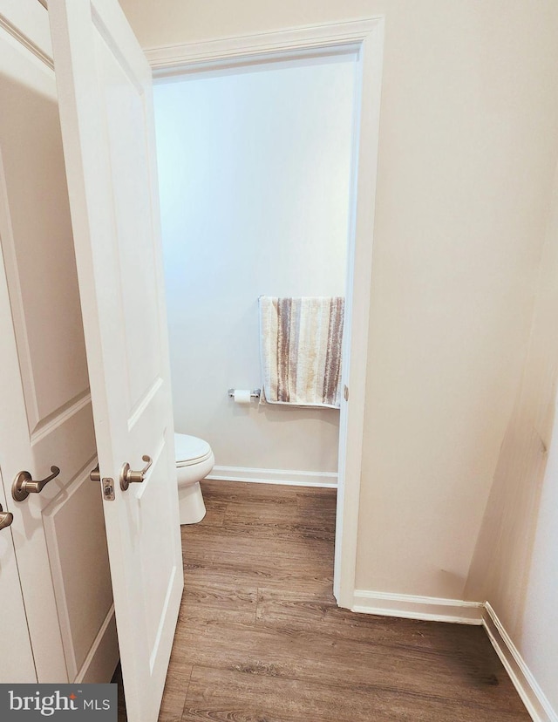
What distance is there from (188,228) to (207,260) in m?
0.21

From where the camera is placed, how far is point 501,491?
1.25 meters

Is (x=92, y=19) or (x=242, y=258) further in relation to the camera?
(x=242, y=258)

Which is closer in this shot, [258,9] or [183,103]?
[258,9]

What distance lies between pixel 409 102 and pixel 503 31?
0.29 m

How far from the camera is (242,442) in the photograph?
229 centimetres

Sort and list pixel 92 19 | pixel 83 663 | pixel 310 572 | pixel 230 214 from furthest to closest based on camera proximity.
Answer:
pixel 230 214 → pixel 310 572 → pixel 83 663 → pixel 92 19

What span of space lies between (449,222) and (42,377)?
4.04 feet

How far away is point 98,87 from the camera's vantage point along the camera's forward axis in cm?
70

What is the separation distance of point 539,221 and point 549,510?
35.1 inches

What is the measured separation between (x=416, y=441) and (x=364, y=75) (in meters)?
1.20

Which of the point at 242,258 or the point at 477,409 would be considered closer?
the point at 477,409

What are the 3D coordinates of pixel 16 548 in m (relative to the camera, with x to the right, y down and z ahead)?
(-0.56, 0.40, 0.75)

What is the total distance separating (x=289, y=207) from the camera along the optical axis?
195 cm

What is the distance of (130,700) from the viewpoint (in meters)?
0.87

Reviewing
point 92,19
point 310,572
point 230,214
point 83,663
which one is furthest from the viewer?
point 230,214

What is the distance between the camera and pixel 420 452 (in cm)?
129

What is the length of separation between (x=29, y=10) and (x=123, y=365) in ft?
2.59

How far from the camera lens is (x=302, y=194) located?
193 cm

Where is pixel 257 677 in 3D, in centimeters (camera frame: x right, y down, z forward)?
(-7, 109, 121)

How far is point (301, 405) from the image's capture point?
7.01 feet

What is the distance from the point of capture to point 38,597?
830mm

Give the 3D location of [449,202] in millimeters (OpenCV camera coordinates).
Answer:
(534, -496, 1098)
